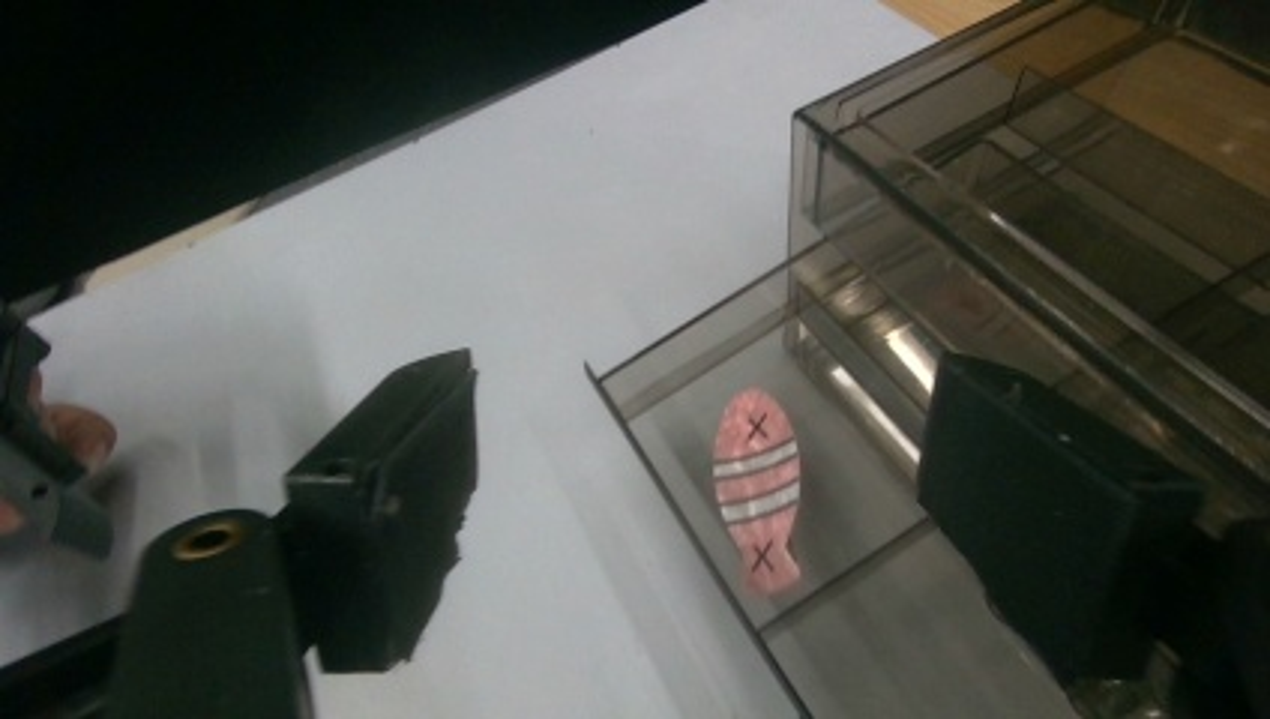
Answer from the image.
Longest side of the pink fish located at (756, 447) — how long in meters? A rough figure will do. 0.06 meters
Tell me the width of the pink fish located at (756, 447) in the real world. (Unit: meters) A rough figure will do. 0.02 meters
